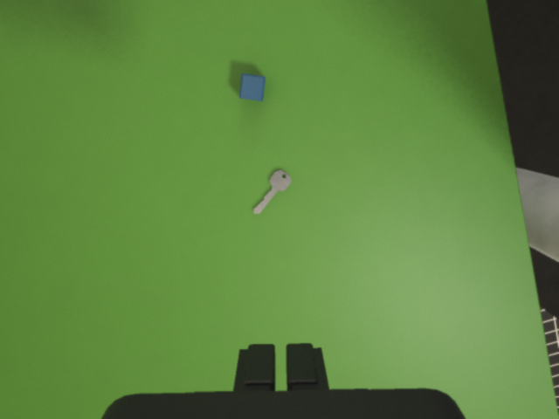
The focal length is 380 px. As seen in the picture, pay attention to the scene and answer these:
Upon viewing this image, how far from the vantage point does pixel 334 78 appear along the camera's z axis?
33.5 centimetres

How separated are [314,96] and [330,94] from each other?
0.014m

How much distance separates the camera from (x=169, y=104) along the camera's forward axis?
33.9cm

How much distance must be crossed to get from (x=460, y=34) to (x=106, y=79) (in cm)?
31.3

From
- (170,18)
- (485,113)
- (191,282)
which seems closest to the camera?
(170,18)

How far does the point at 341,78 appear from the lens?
1.099 ft

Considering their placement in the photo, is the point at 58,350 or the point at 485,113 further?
the point at 58,350

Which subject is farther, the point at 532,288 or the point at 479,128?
the point at 532,288

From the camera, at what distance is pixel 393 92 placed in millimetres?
339

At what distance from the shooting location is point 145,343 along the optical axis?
40.3cm

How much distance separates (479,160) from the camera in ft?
1.165

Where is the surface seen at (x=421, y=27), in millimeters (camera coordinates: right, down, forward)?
(123, -157, 325)

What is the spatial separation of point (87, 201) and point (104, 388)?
0.214 meters

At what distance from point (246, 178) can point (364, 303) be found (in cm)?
17.9

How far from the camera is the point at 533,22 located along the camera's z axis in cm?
69.0

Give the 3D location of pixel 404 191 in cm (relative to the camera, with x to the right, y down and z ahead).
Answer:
(12.1, -1.7, 36.2)

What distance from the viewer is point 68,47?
1.069ft
